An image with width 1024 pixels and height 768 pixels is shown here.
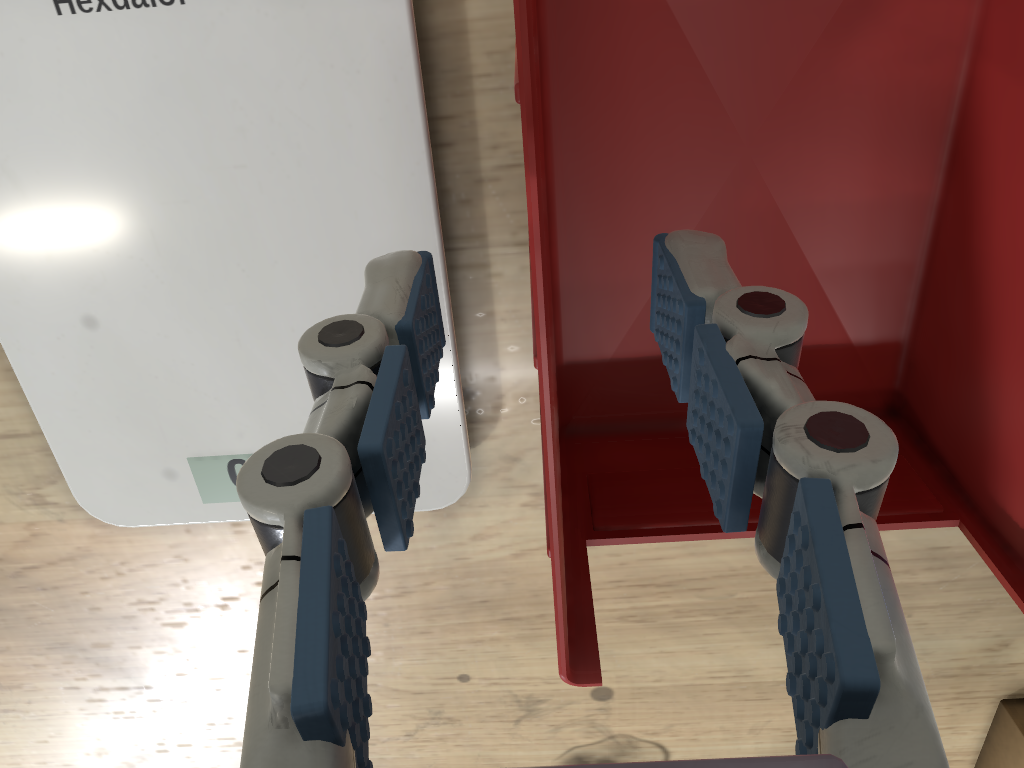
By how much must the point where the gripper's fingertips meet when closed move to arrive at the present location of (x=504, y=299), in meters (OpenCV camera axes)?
(-0.010, -0.023, 0.143)

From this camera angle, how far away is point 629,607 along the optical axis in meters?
0.365

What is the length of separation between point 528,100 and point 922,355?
0.216 meters

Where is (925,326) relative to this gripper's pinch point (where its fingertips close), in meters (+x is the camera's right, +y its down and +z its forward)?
(0.147, -0.012, 0.134)

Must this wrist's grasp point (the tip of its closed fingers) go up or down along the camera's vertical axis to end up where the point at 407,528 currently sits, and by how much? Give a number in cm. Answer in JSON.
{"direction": "down", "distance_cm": 3.1}

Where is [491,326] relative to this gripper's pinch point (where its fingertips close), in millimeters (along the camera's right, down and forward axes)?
(-15, -13, 149)

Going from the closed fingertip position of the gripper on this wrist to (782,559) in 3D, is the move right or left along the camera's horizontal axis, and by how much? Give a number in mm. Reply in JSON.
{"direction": "right", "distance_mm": 28}

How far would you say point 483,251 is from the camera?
0.896ft

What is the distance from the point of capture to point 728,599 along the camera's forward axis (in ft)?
1.187

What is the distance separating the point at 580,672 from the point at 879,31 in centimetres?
21.7

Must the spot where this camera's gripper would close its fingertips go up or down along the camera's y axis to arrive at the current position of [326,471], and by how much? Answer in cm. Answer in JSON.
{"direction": "down", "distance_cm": 2.1}

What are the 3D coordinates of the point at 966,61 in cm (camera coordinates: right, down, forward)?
(14.6, -10.3, 23.5)

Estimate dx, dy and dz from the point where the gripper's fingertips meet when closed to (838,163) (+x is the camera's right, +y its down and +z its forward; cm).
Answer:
(10.5, -6.7, 11.3)

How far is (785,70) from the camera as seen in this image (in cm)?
23.8

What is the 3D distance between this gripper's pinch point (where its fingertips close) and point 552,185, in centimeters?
13.2

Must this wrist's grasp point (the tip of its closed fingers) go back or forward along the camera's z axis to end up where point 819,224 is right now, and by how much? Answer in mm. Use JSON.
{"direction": "forward", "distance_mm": 124}

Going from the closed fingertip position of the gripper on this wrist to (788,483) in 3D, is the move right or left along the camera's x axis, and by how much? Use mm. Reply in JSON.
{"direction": "right", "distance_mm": 29}

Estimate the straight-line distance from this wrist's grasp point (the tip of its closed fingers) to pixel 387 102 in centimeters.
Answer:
12.9

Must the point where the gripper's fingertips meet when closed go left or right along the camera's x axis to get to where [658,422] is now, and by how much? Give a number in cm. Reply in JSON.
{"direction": "right", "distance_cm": 5.4}

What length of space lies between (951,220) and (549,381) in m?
0.181
